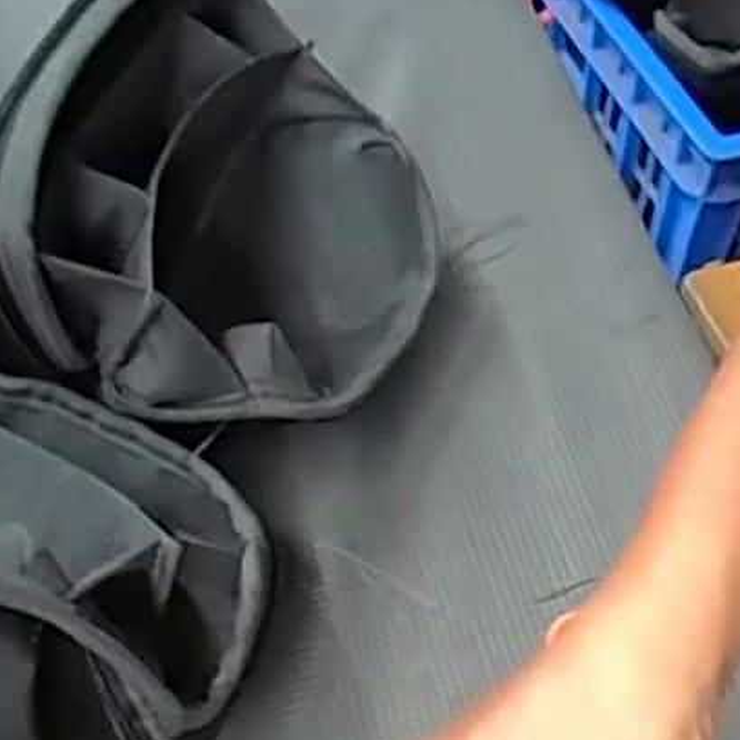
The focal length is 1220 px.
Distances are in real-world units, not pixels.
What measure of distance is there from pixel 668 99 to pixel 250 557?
0.858 metres

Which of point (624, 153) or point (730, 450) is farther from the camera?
point (624, 153)

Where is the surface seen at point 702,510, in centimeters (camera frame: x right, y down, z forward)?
(7.8, 3.3, 28.2)

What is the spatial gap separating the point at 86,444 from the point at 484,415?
14.7 centimetres

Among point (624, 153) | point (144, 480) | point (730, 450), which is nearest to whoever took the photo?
point (730, 450)

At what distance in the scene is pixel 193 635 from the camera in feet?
1.119

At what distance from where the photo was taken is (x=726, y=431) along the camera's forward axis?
292 mm

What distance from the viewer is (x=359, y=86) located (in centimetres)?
57.8

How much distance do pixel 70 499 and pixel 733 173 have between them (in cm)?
81.4

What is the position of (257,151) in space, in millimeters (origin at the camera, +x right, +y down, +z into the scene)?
(-42, -81, 463)

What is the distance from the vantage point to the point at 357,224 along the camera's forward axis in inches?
17.94

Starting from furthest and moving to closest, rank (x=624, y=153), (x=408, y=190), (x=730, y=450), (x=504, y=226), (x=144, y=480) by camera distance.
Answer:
(x=624, y=153) > (x=504, y=226) > (x=408, y=190) > (x=144, y=480) > (x=730, y=450)

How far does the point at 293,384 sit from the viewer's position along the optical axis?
0.393 metres

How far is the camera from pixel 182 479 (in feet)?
1.255

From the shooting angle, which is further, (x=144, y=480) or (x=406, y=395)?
(x=406, y=395)

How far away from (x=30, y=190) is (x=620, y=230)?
253mm

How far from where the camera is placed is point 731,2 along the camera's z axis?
42.60 inches

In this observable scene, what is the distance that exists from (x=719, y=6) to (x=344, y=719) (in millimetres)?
891

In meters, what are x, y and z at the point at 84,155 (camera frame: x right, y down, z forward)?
(-0.089, -0.067, 0.393)

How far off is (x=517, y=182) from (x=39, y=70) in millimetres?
227

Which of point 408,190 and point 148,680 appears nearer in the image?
point 148,680

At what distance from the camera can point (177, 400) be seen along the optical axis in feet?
1.245

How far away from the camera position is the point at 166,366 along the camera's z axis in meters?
0.372
